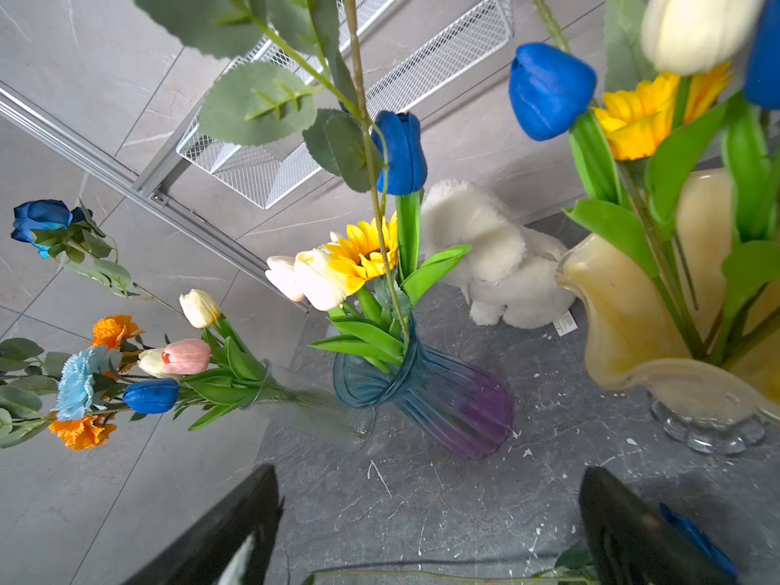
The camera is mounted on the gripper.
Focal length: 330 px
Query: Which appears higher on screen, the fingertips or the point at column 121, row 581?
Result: the fingertips
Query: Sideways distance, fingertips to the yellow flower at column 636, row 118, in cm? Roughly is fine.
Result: right by 10 centimeters
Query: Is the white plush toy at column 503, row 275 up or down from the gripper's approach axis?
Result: down
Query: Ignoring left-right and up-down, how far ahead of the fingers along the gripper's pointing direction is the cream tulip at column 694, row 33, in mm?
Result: 69 millimeters
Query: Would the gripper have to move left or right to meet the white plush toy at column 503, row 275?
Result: right
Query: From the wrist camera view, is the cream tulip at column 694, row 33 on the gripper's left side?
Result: no
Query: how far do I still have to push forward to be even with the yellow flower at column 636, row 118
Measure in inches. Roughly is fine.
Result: 5 inches
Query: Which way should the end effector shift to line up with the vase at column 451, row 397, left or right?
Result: right
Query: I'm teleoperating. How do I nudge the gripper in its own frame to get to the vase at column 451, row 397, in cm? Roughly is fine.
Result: right by 1 centimeter, down by 15 centimeters and forward by 20 centimeters
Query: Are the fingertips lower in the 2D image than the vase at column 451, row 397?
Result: yes
